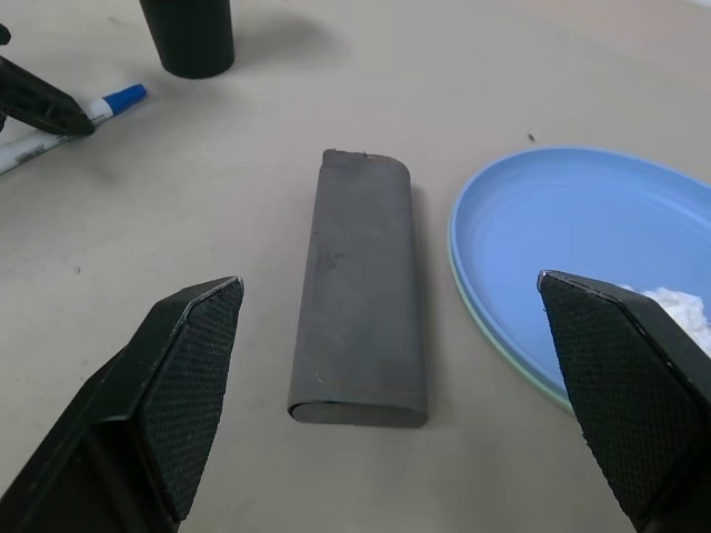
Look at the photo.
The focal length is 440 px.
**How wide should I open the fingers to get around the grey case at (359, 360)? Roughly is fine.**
Looks like 6 centimeters.

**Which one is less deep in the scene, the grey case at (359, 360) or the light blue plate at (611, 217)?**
The grey case is the nearer one.

